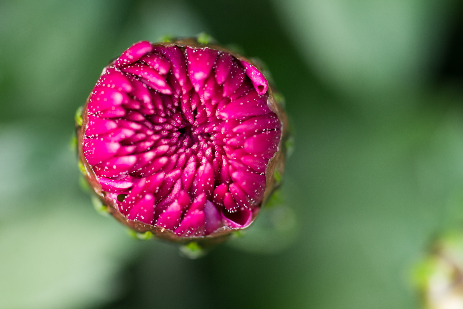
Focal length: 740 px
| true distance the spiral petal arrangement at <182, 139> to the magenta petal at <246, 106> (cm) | 0.5 |
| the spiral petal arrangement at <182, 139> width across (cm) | 1.3 |
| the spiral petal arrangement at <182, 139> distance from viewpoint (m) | 0.050 |
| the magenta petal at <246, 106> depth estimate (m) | 0.049 |
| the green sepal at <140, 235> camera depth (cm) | 5.1 |
